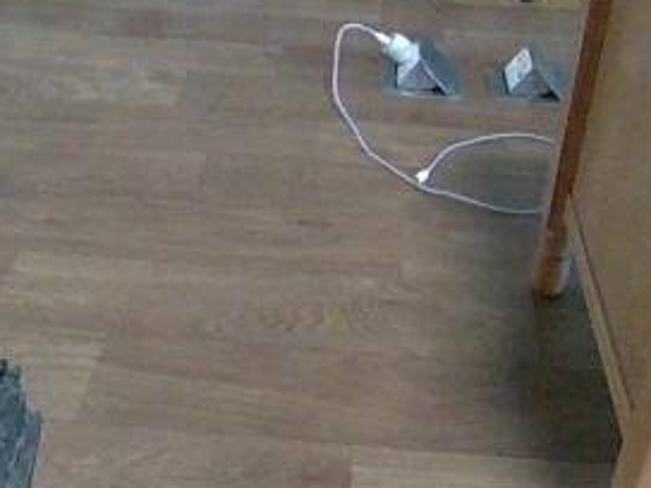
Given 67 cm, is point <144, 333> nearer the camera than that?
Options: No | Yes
No
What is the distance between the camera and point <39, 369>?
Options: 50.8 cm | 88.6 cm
88.6 cm
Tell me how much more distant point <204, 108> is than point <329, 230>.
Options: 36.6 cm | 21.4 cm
21.4 cm
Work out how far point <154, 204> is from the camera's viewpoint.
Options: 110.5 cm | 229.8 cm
110.5 cm
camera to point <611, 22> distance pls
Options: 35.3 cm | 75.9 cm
75.9 cm
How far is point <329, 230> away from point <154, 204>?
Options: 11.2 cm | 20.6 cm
20.6 cm
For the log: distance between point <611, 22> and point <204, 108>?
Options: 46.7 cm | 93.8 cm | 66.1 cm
66.1 cm
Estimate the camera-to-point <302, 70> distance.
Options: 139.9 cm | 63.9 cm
139.9 cm
